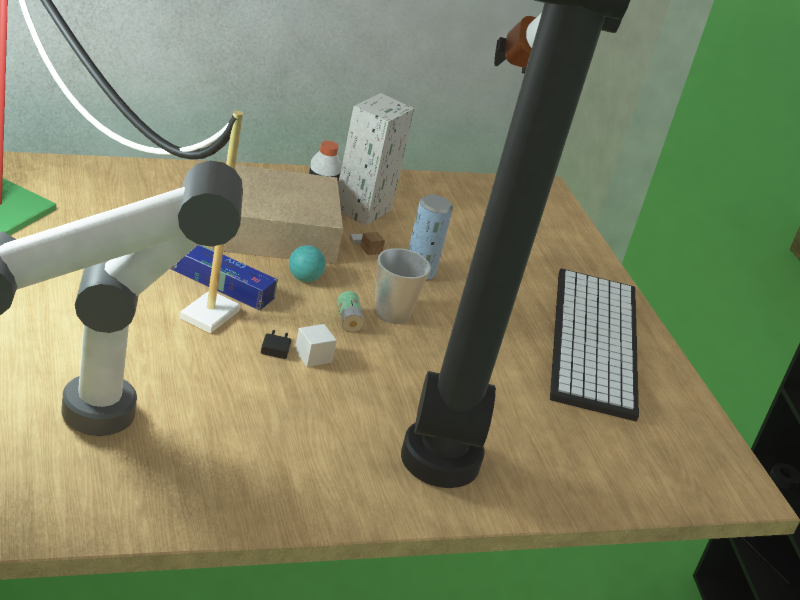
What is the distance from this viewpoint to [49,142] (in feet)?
7.536

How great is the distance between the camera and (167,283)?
6.283 ft

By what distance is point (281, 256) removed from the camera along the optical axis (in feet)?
6.662

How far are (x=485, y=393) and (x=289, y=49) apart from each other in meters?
0.947

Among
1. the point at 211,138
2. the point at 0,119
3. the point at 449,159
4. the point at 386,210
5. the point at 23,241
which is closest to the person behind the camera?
the point at 23,241

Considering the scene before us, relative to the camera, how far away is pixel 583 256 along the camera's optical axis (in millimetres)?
2228

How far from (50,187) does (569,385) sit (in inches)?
35.01

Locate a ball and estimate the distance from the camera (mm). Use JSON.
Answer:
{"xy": [307, 263], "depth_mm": 1954}

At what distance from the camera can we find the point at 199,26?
7.355 feet

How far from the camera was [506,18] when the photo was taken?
2389 mm

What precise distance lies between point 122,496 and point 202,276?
47.5 centimetres

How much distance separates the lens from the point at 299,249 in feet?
6.453

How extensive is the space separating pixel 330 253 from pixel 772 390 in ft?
6.888

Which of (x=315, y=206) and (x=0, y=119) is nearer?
(x=0, y=119)

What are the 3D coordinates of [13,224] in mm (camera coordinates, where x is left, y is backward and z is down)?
(583, -1936, -114)

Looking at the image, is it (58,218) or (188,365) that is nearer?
(188,365)

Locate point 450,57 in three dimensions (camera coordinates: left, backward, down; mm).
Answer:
(-95, -2407, -455)

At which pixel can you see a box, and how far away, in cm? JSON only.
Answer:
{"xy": [373, 157], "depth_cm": 210.2}

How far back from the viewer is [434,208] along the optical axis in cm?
198.7
